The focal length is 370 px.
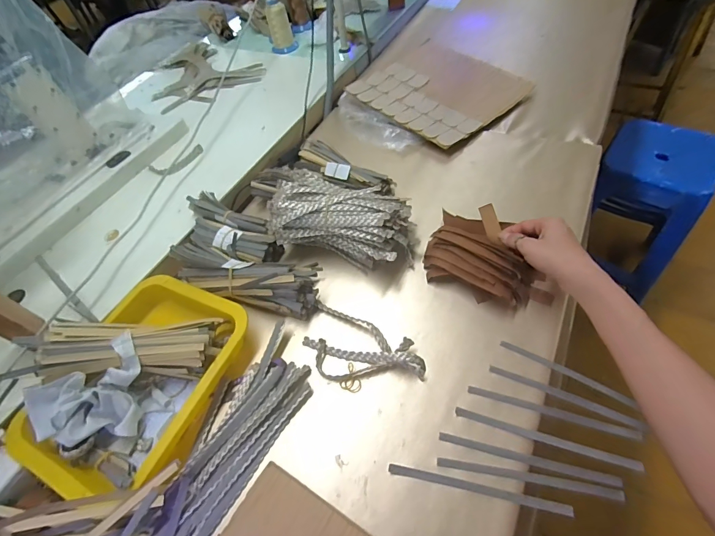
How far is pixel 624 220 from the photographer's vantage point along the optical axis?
4.179 feet

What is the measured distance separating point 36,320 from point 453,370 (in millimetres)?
526

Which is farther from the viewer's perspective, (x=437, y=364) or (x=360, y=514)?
(x=437, y=364)

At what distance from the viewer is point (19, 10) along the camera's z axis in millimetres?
573

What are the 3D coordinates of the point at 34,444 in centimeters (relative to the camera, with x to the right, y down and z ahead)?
(-35.2, 19.2, 40.7)

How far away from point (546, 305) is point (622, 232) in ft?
3.532

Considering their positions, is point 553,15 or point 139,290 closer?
point 139,290

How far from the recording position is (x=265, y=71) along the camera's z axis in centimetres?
87.0

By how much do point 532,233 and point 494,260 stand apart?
0.184 ft

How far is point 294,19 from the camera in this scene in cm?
96.7

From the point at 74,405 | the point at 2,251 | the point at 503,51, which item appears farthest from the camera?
the point at 503,51

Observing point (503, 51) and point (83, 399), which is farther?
point (503, 51)

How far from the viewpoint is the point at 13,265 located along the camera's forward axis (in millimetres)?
565

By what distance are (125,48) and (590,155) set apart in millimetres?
1159

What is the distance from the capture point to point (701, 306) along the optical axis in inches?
47.48

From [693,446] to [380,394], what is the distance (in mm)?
277

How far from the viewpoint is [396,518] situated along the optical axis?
0.366 m

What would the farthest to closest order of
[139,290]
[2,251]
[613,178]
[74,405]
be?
[613,178] > [2,251] > [139,290] > [74,405]

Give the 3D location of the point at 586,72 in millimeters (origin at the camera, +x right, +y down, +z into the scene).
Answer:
(471, -403, 769)

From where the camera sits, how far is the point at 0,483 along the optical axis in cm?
40.7

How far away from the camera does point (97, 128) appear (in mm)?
705

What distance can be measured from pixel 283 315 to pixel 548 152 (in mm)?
509

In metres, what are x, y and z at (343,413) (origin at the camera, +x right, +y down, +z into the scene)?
(-0.017, 0.167, 0.429)
